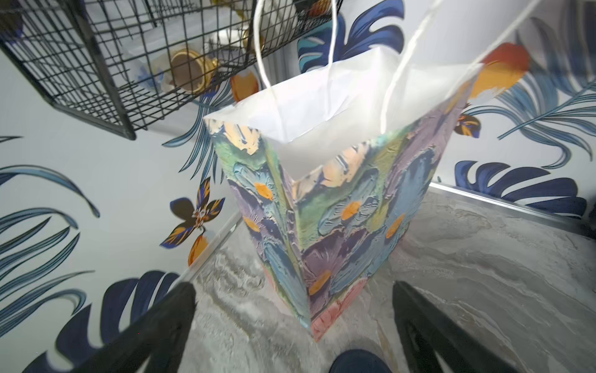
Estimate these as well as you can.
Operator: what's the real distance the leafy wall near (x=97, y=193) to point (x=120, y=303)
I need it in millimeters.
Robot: 166mm
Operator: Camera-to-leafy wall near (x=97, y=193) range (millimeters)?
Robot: 238mm
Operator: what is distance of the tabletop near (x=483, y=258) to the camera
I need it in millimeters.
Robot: 318mm
